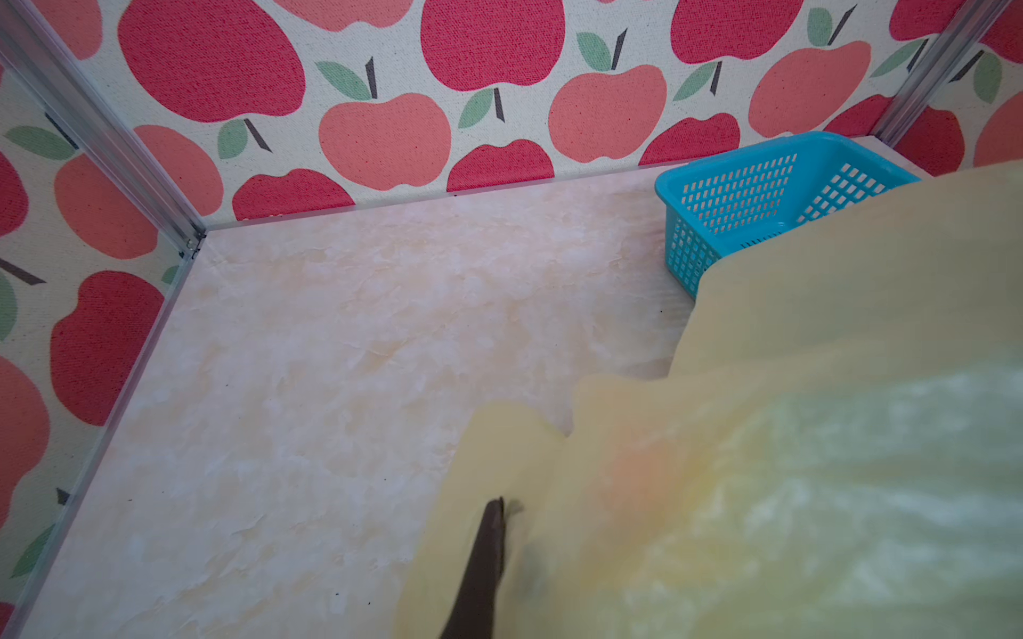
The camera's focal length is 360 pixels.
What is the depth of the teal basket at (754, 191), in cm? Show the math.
Physical size ≈ 25.3 cm
Opposite edges: (665, 242), (855, 143)
Size in pixels = √((855 - 665)² + (242 - 143)²) = 214 px
Depth = focal length · physical size / size in pixels = 360 · 25.3 / 214 = 42.6 cm
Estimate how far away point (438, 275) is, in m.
0.472
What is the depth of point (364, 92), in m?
0.482
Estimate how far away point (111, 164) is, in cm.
45.9
